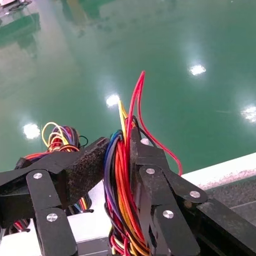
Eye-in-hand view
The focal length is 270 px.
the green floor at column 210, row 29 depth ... 8.8 ft
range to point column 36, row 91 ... 9.0 ft
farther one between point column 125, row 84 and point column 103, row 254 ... point column 125, row 84
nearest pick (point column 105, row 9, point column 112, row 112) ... point column 112, row 112
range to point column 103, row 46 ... 10.2 ft
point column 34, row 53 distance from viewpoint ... 11.6 ft
